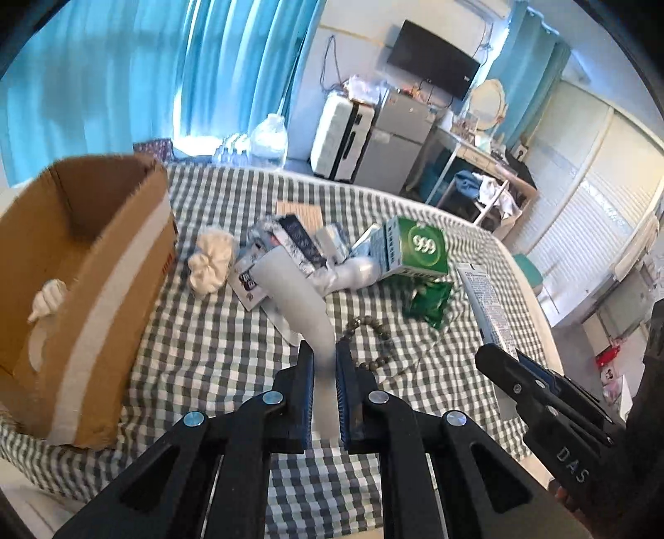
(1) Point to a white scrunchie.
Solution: 210,261
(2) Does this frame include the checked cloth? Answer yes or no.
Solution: Yes.
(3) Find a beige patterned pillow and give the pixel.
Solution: I can't see the beige patterned pillow here.
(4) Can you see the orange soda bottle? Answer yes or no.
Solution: No.
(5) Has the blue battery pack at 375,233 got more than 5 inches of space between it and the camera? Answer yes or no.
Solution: I don't see any blue battery pack in this image.
